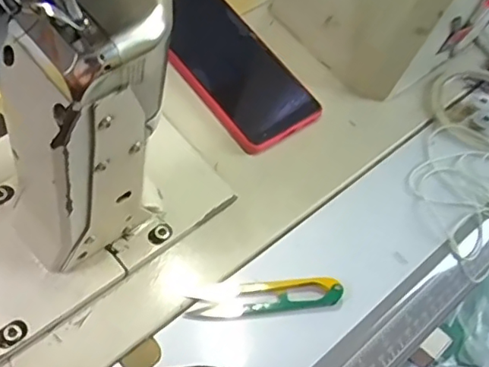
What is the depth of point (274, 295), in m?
0.367
